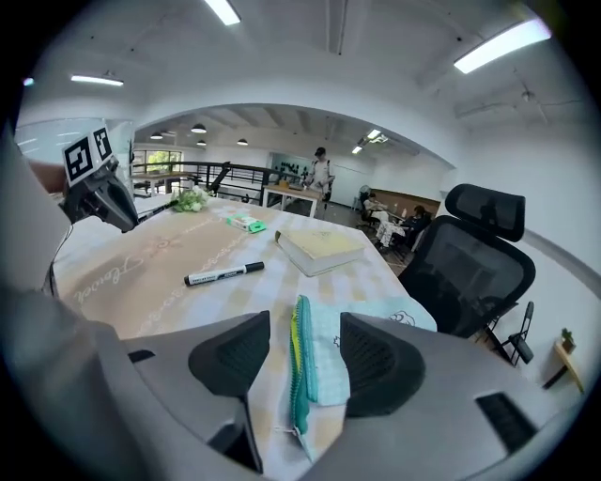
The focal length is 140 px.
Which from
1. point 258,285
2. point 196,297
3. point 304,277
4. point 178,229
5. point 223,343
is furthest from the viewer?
point 178,229

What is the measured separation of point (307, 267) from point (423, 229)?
3.31 metres

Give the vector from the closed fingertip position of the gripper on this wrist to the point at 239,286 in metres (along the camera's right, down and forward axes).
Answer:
(-0.101, 0.020, 0.117)

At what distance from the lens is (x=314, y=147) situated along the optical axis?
466.0 cm

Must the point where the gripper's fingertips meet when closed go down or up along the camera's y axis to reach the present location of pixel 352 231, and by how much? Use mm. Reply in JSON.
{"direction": "up", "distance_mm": 112}

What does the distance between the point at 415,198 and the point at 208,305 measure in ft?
14.93

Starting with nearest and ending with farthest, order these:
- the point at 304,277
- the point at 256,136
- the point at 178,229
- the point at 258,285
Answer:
the point at 258,285, the point at 304,277, the point at 178,229, the point at 256,136

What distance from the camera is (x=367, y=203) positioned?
12.871ft

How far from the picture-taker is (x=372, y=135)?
3.61 meters

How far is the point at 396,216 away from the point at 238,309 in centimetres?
412.1

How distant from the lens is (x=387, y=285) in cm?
31.8

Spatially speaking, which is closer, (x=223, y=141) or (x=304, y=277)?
(x=304, y=277)

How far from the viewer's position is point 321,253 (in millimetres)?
296

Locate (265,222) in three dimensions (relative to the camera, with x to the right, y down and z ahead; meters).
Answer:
(-0.148, -0.082, 0.534)

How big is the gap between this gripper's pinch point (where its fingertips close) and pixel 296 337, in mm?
69

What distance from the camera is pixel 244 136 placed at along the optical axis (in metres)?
4.37

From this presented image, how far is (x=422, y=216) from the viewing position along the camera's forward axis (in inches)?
95.86

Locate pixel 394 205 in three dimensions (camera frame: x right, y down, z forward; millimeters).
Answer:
(2852, -1189, 3896)

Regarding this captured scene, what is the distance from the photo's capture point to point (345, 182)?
5.22 metres

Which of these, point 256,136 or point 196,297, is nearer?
point 196,297

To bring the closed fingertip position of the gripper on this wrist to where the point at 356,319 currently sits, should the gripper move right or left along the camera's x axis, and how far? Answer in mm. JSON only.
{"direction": "right", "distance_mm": 38}

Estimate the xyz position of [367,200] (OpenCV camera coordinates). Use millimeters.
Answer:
(1924, -1282, 3936)

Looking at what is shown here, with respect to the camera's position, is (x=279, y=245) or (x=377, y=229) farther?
(x=377, y=229)

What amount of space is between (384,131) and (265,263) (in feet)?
10.39

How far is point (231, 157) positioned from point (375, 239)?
18.673 ft

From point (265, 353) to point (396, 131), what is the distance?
3215 mm

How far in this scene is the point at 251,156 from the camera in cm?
470.9
